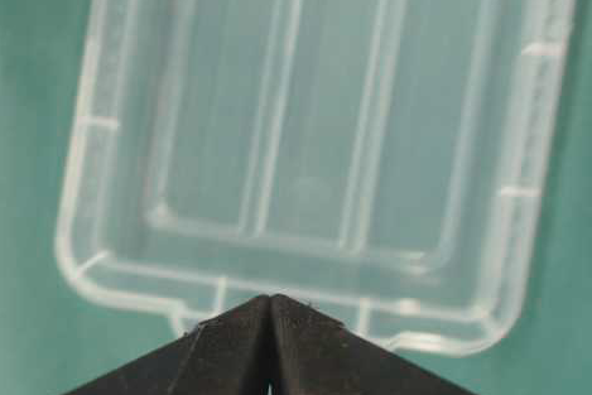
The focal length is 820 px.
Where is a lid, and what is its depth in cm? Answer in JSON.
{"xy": [313, 128], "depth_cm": 32.7}
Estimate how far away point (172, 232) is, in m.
0.33
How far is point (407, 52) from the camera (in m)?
0.33
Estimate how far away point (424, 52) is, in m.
0.33
